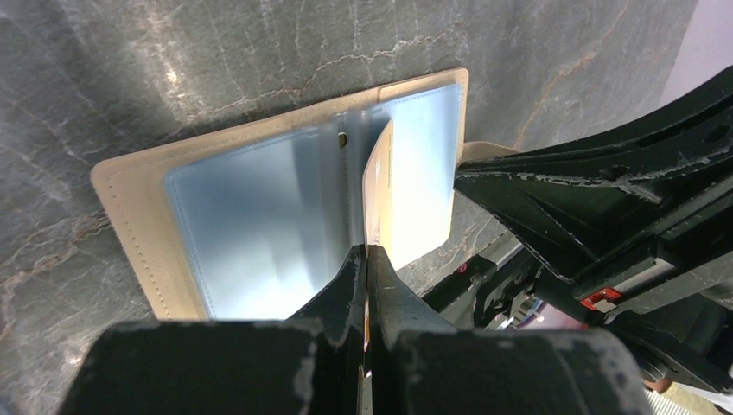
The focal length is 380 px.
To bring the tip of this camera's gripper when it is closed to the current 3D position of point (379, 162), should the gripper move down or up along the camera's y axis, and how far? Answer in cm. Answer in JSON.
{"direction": "up", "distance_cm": 3.9}

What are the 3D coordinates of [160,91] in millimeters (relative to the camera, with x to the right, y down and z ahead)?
(-59, -33, 102)

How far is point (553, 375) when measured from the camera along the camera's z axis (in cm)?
3.1

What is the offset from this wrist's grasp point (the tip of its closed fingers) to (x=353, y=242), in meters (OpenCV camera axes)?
(-0.007, -0.003, 0.029)

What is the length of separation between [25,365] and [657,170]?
21.6 centimetres

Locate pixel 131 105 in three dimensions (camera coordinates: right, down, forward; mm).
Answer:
(-64, -28, 99)

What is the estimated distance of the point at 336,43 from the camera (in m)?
0.13

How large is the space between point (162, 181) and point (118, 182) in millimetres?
11

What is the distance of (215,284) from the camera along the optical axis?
138 millimetres

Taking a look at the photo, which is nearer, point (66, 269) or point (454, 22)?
point (66, 269)

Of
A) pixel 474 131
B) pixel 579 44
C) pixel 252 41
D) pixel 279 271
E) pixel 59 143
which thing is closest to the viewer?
pixel 59 143

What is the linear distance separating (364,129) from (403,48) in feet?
0.12

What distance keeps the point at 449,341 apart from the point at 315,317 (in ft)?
0.18

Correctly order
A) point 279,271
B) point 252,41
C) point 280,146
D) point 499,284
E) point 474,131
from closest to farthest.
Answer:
1. point 252,41
2. point 280,146
3. point 279,271
4. point 474,131
5. point 499,284

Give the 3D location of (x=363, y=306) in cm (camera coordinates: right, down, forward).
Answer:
(-0.2, 2.3, 8.9)

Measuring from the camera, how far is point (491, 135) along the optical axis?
226mm

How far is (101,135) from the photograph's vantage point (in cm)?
9.8

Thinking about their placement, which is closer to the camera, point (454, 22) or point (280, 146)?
point (280, 146)

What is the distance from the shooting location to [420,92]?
16.8 cm

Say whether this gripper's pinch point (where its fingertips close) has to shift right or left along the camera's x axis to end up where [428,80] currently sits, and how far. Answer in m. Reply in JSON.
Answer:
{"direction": "right", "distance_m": 0.027}

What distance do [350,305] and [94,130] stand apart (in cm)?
8.0

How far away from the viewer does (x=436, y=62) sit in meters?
0.17

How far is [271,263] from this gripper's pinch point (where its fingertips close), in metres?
0.04

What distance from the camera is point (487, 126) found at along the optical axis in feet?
0.72

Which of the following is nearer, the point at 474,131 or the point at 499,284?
the point at 474,131

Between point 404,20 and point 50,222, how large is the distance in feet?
0.44

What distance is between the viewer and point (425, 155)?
187 mm
